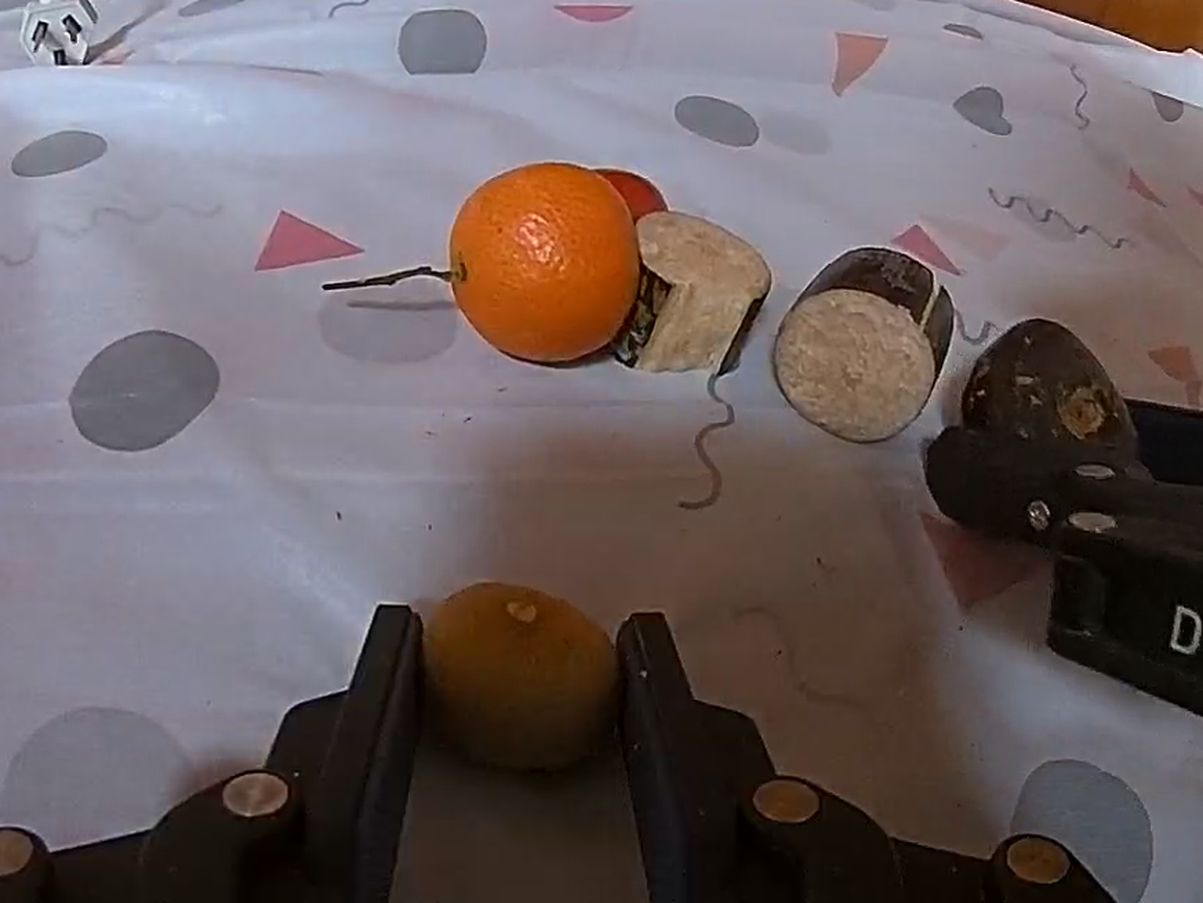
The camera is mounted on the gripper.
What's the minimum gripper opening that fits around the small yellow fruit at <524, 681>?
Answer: My estimate is 1.0 in.
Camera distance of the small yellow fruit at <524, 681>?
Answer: 4.1 in.
